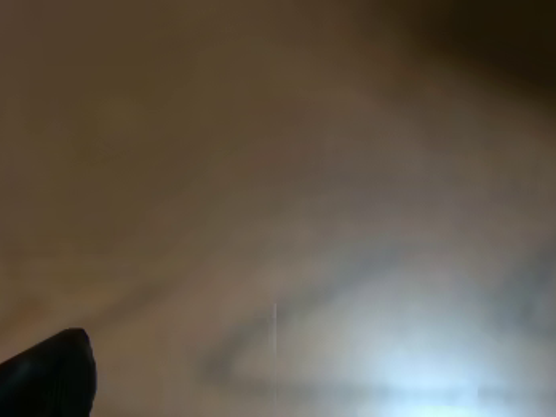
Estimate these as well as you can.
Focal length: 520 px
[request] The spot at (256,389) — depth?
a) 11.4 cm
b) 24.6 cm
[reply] b
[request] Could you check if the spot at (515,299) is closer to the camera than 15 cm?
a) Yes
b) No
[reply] b
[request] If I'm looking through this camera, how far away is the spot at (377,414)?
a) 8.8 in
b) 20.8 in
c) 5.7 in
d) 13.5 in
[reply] a
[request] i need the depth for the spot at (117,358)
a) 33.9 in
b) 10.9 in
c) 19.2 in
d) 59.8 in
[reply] b
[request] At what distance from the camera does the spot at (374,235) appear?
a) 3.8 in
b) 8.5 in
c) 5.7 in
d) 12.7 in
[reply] b
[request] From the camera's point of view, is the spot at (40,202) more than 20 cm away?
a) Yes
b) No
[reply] a
